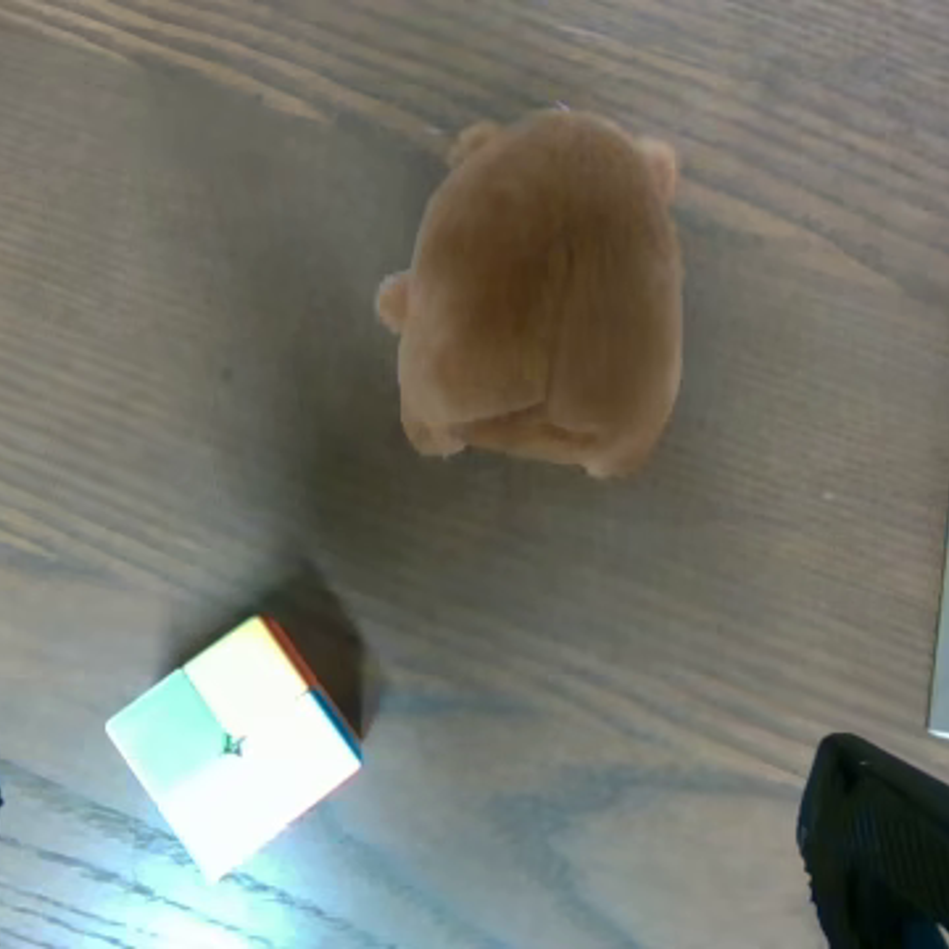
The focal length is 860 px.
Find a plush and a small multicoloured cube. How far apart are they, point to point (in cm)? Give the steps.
Plush: pixel (528, 307), depth ≈ 22.7 cm
Small multicoloured cube: pixel (235, 739), depth ≈ 22.4 cm
Offset in the image plane ≈ 13.7 cm
Depth offset = 22.7 − 22.4 = 0.3 cm
Straight-line distance = √(offset in the image plane² + depth offset²) = √(13.7² + 0.3²) = 13.7 cm
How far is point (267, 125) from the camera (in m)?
0.318
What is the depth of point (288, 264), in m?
0.307
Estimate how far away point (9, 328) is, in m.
0.298
